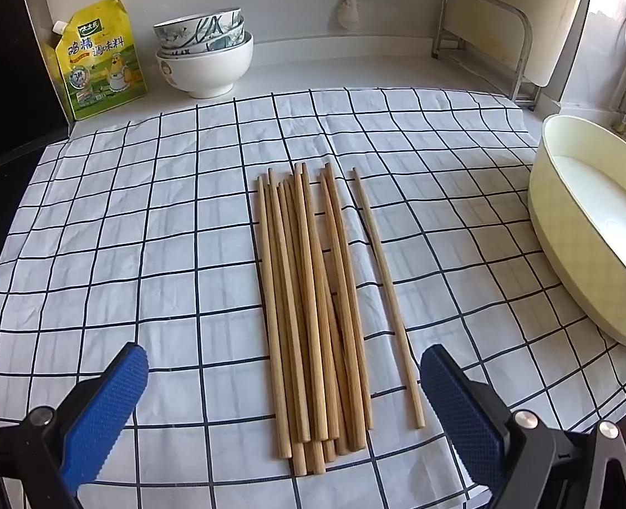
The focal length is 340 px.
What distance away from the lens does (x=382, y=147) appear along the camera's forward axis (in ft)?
1.151

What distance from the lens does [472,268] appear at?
255 mm

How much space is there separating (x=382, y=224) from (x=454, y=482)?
8.12 inches

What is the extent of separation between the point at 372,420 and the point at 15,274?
1.058 feet

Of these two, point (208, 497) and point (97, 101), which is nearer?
point (208, 497)

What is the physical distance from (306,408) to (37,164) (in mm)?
445

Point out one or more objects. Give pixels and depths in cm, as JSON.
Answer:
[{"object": "checked cloth", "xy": [152, 234], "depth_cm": 26.7}, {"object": "yellow seasoning pouch", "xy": [102, 57], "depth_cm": 36.9}]

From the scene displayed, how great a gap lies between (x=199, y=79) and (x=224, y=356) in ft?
1.122

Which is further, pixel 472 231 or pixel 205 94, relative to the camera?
pixel 205 94

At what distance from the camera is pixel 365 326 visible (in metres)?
0.221

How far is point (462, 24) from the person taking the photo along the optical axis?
1.526ft

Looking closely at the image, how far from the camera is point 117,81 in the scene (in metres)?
0.396

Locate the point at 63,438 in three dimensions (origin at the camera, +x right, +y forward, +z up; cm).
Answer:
(-5.6, 5.4, -4.3)

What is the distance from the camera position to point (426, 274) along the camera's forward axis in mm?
251

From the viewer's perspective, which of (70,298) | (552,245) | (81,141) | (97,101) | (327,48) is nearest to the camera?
(70,298)

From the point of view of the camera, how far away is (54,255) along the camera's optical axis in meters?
0.245

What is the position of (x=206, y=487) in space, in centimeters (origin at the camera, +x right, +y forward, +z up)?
(-5.7, 15.2, -13.2)

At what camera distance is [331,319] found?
22.2 cm
